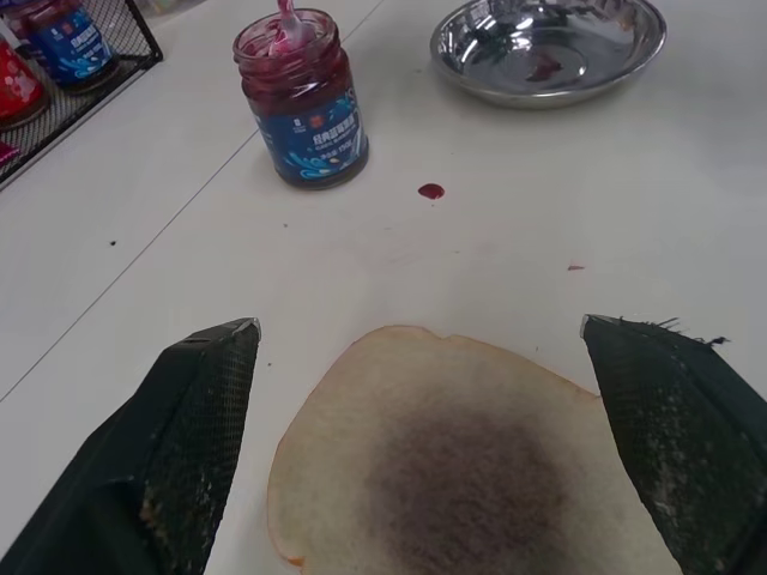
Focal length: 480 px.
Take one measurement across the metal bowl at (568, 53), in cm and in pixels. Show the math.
True size ≈ 13.3 cm
Opposite edges: (430, 53), (658, 53)
Apparent size = 658 − 430 = 228 px
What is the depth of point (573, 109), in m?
0.279
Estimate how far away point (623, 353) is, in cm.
8.7
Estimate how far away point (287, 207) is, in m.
0.272
